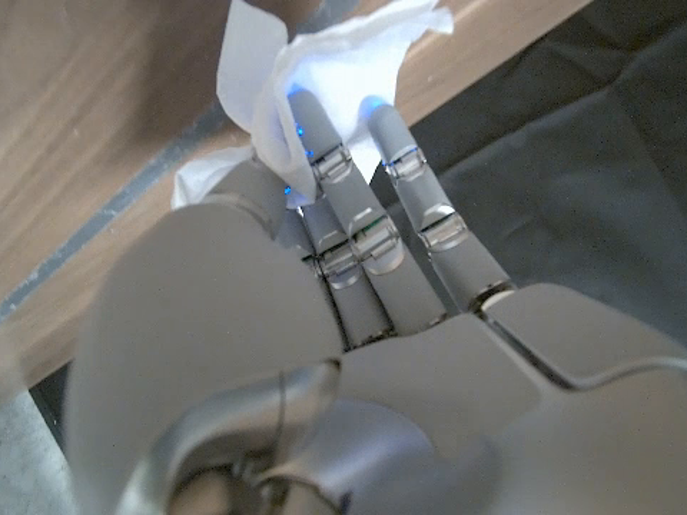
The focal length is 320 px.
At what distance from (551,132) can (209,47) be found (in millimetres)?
374

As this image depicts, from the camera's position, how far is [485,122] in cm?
38.8

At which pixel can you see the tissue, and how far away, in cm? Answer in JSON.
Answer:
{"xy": [312, 65], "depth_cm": 11.4}

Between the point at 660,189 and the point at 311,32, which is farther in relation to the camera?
the point at 660,189

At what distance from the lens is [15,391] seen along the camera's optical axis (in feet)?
2.073

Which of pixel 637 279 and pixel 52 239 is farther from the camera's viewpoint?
pixel 637 279

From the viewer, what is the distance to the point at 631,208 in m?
0.351

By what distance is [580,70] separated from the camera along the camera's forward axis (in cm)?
35.7

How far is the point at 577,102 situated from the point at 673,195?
130 millimetres

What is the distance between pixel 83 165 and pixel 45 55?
0.068m

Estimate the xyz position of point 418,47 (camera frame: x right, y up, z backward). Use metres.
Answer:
(0.056, 0.143, -0.242)

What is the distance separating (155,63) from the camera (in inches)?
5.24

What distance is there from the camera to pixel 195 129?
187mm

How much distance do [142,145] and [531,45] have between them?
410 millimetres

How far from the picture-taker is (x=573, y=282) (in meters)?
0.374

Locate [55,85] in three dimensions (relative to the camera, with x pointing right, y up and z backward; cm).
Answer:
(-10.9, 6.0, -11.8)

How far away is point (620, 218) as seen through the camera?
13.97 inches

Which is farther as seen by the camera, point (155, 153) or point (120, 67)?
point (155, 153)
